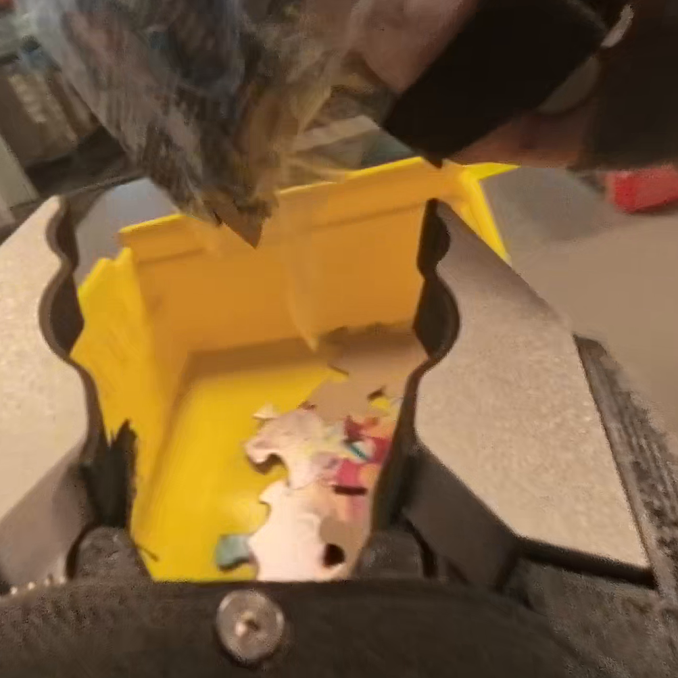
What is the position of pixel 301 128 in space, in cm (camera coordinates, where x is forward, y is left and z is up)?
(12.1, 1.0, 5.0)

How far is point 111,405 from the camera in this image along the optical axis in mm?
285

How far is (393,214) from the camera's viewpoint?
30.5 cm

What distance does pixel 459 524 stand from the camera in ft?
0.245

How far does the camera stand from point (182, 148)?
123mm

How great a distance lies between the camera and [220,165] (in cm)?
12.5

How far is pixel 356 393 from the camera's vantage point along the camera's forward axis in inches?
12.37

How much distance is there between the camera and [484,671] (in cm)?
5.5

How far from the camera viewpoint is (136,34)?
104 millimetres

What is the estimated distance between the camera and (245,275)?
13.32 inches
